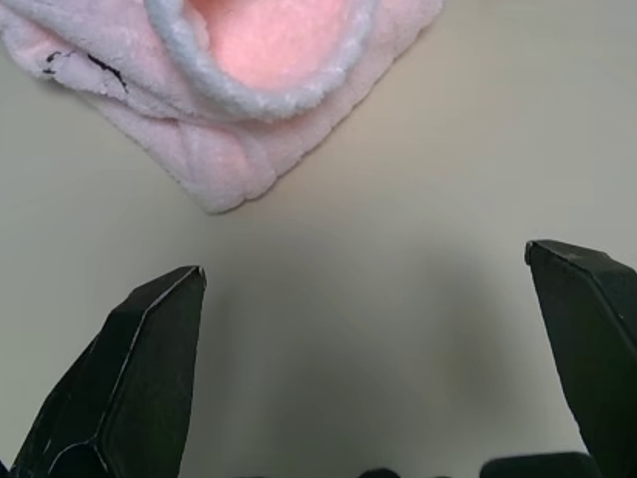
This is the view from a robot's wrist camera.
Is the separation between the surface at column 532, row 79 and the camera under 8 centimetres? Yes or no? no
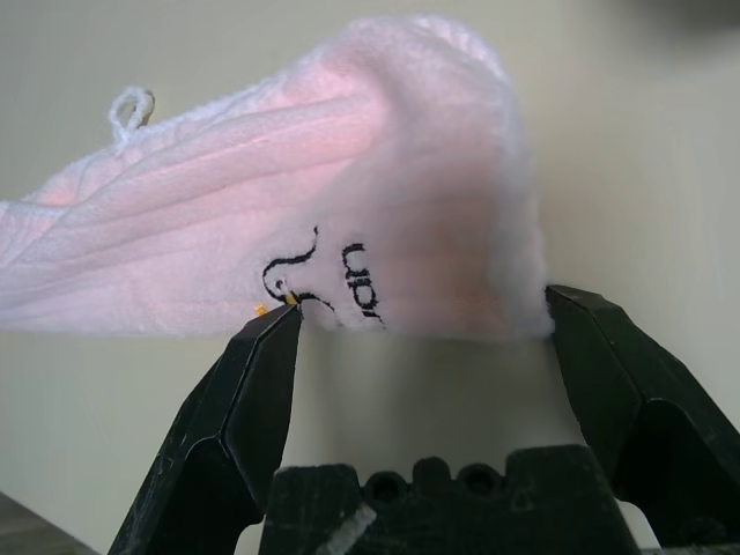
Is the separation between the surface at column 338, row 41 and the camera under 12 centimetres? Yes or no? no
